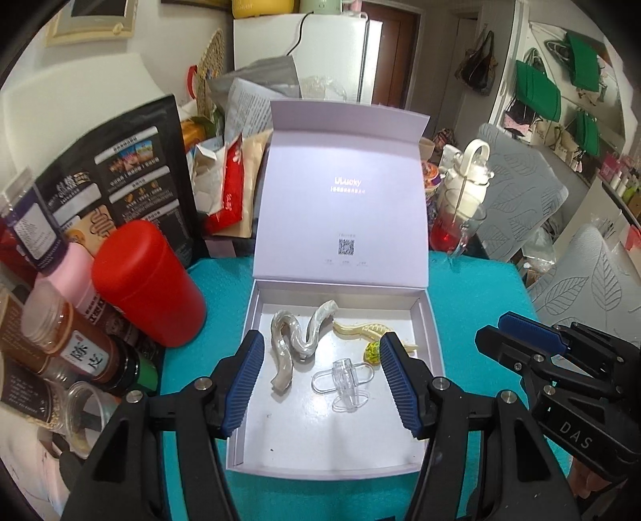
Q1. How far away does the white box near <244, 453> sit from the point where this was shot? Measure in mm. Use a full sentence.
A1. From where the picture was taken, the white box near <244, 453> is about 211 mm away.

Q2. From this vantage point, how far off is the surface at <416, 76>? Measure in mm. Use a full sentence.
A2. The surface at <416, 76> lies at roughly 2490 mm from the camera.

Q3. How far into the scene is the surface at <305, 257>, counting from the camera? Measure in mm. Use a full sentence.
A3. Relative to the camera, the surface at <305, 257> sits at a depth of 297 mm.

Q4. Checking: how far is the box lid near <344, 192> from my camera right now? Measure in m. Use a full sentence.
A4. In camera coordinates, the box lid near <344, 192> has a depth of 0.309 m.

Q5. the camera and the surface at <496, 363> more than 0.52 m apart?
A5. no

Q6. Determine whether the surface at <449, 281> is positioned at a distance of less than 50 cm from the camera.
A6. yes

